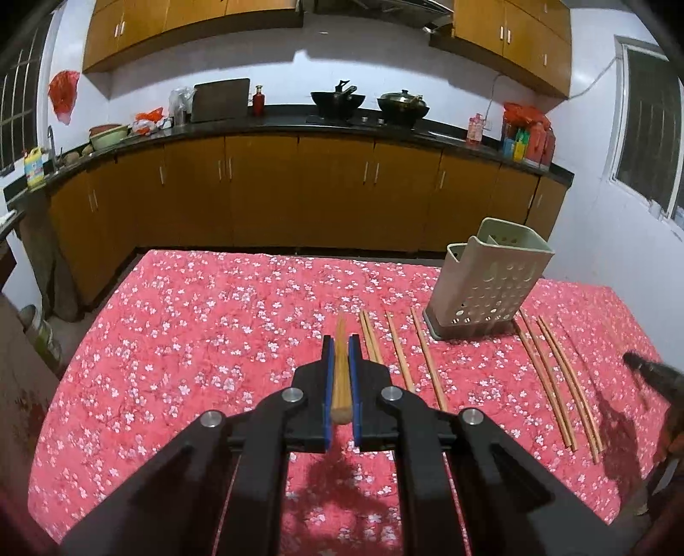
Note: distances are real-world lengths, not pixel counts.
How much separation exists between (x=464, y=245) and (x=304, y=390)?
0.869ft

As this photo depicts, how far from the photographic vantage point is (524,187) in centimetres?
133.7

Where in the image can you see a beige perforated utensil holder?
(487, 282)

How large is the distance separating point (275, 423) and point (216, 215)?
4.905 feet

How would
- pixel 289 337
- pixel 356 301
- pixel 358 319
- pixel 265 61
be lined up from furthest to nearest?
pixel 265 61 → pixel 356 301 → pixel 358 319 → pixel 289 337

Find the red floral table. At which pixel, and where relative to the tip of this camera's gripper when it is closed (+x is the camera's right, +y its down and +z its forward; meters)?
(193, 342), offset (-0.169, 0.038, 0.130)

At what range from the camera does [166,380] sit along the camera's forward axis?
0.215 m

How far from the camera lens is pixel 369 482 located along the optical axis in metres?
0.169

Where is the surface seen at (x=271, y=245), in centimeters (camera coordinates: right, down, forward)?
(-40.6, -19.8, 149.4)

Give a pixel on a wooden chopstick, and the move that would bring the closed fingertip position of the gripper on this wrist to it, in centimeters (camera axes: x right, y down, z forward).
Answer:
(341, 368), offset (0.0, 0.1, -2.8)

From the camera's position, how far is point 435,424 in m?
0.063

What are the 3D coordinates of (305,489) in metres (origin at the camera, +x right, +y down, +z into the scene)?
(-0.028, 0.168, 0.160)

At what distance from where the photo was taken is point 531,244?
274 millimetres

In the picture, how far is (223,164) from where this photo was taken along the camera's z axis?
3.803 feet

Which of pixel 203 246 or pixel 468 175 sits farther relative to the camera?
pixel 203 246

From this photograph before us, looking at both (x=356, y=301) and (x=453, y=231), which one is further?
(x=453, y=231)

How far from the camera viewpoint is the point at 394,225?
147.9 centimetres

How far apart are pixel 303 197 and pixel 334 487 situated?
1.320 m

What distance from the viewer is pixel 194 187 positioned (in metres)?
1.205

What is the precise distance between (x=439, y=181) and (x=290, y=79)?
3.838ft
